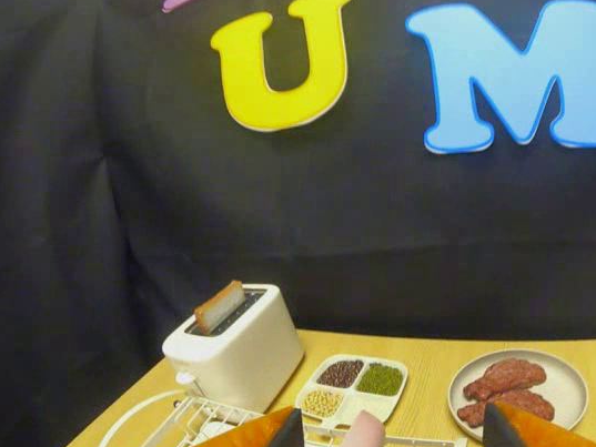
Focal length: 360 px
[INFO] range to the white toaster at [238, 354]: 0.50 metres
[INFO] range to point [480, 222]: 0.55 metres
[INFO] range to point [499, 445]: 0.09 metres
